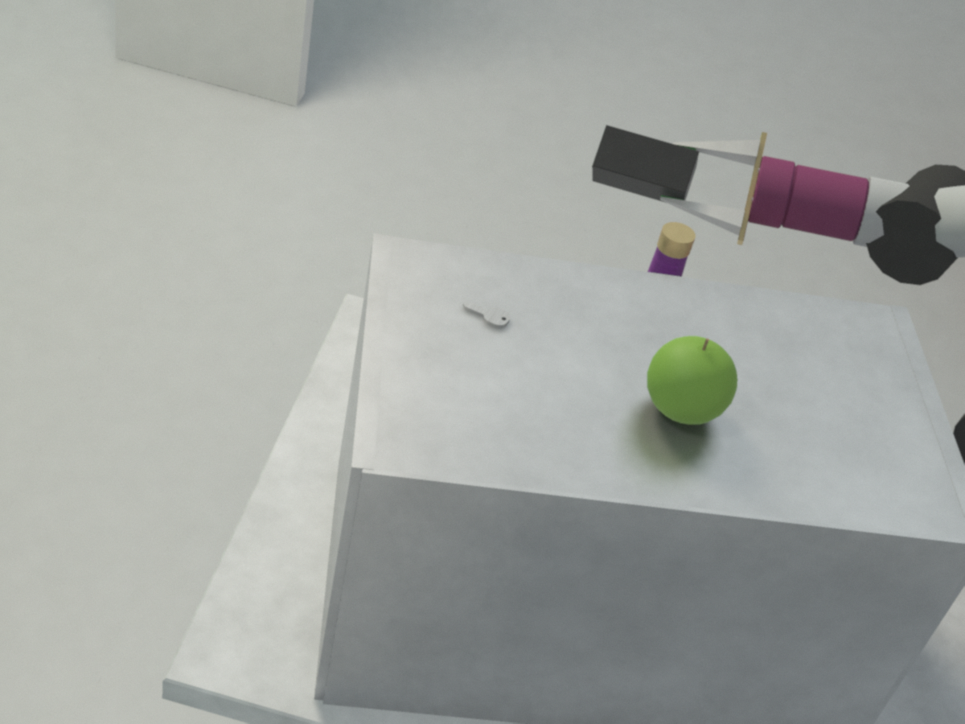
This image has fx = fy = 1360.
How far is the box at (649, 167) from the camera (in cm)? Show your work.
Real size ≈ 10.6 cm
Edge pixels: (596, 152), (692, 179)
Size in pixels = √((692 − 596)² + (179 − 152)²) = 100 px
Distance from the camera = focal length × real size / size in pixels = 1360 × 10.6 / 100 = 144.2 cm
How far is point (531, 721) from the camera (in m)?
1.14
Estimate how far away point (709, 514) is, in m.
0.96
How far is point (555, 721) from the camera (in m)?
1.14
